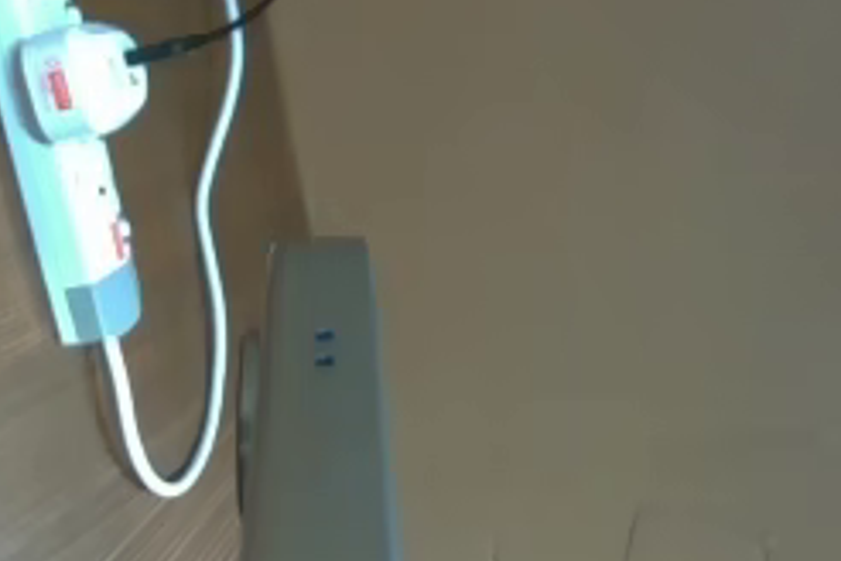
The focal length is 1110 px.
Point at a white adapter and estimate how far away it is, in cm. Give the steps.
Position in the image: (66, 83)
Edges: (8, 137), (141, 102)
Size in the image = √((141 − 8)² + (137 − 102)²) = 138 px
True size ≈ 6.3 cm
Distance = focal length × true size ÷ size in the image = 1110 × 6.3 ÷ 138 = 50.7 cm
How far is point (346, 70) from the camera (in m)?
0.880
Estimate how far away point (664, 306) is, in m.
0.872
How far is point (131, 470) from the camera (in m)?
0.600
